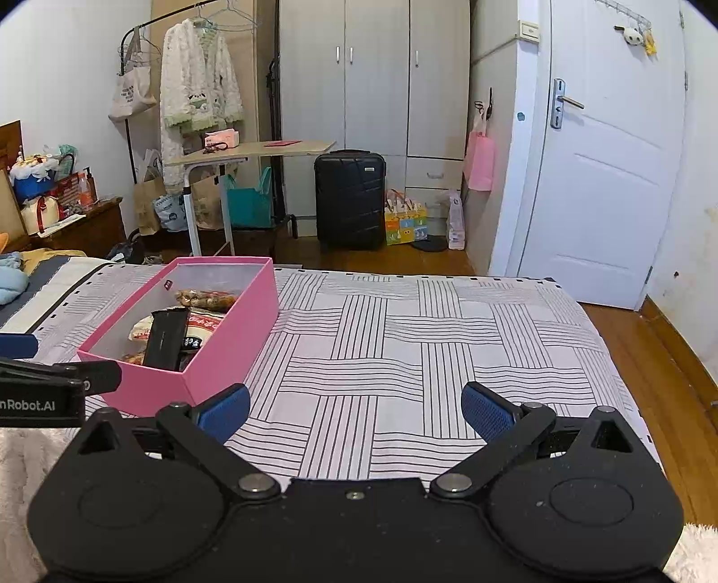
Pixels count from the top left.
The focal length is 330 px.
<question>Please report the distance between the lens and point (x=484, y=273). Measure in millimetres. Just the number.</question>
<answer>1536</answer>
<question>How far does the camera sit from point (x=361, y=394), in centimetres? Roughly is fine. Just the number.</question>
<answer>43</answer>
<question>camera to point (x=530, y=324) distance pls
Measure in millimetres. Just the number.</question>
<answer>546</answer>
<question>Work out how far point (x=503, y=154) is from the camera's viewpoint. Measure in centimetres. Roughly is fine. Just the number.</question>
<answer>120</answer>
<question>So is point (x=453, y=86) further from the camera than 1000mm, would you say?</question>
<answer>yes</answer>
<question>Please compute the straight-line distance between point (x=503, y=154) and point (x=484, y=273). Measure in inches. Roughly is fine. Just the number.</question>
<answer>23</answer>
